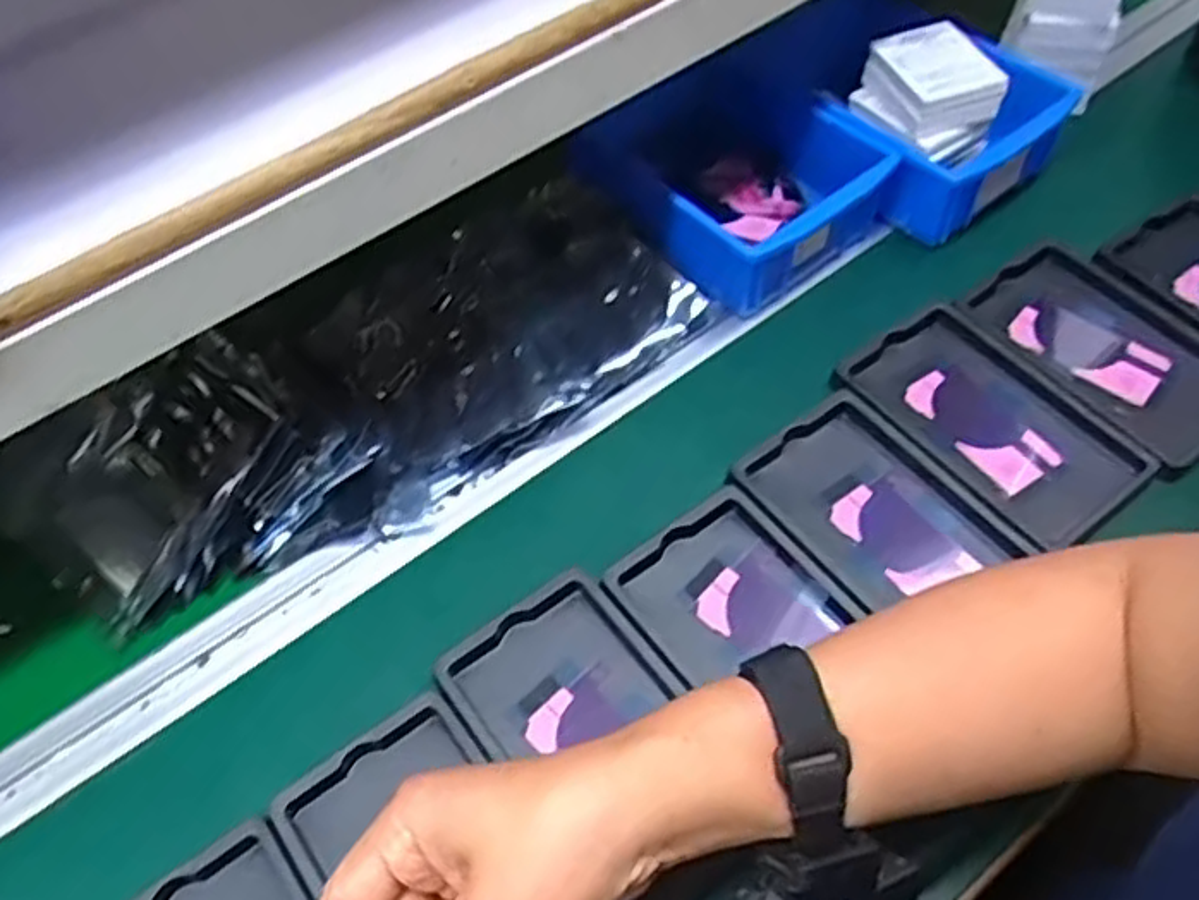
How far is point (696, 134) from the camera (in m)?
0.602
